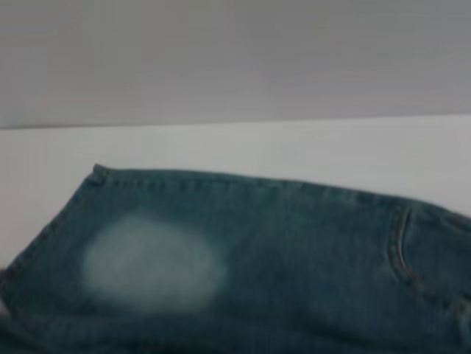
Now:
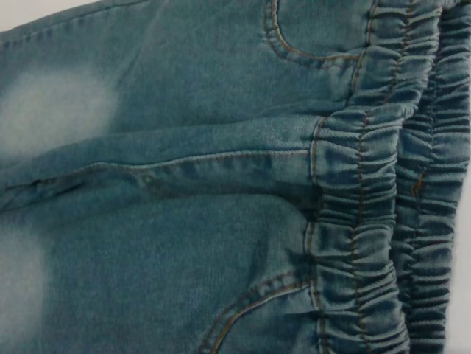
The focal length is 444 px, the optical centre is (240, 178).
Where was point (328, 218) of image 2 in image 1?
out of view
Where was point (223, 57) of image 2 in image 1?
[343, 265]
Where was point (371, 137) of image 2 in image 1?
out of view
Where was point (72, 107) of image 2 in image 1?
[177, 265]
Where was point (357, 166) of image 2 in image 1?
out of view
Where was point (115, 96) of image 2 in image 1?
[225, 268]
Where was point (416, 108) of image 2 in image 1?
out of view
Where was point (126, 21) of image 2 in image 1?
[243, 200]
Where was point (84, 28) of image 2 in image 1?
[199, 192]
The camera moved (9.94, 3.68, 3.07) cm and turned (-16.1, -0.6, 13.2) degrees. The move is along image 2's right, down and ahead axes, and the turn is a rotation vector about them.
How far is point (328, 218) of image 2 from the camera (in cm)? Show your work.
In image 1: out of view, so can't triangulate
Depth: about 23.1 cm
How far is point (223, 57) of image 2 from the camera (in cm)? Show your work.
In image 1: (343, 265)
Lens distortion: small
Corrected for the turn = (343, 265) rotated by (16.1, 0.6, -13.2) degrees = (350, 114)
Parallax in x = 350 - 223 = 127 px
Pixels from centre = 350 - 240 = 110 px
Depth = (focal length * move right - pixels from centre * move ahead) / parallax = (444 * 9.94 - 110 * 3.07) / 127 = (4413.36 - 337.7) / 127 = 4075.66 / 127 = 32.1 cm
